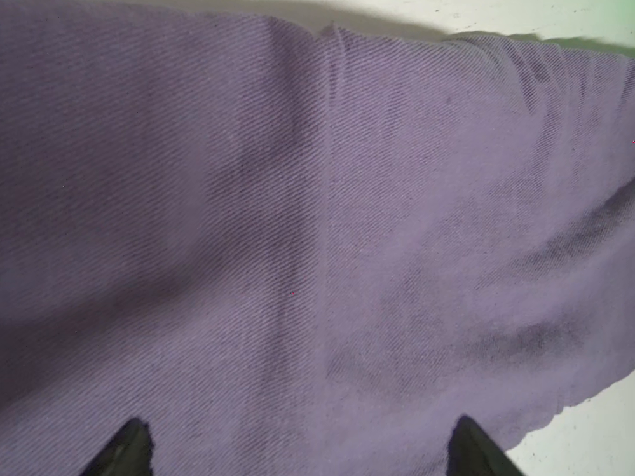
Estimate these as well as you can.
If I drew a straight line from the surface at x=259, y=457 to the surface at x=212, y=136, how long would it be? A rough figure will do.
About 98 millimeters
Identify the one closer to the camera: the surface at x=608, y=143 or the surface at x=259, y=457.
The surface at x=259, y=457
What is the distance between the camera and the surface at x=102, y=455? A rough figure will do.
About 83 millimeters
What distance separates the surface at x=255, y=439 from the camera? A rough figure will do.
About 144 millimeters
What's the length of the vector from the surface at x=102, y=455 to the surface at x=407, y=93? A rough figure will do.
About 137 millimeters
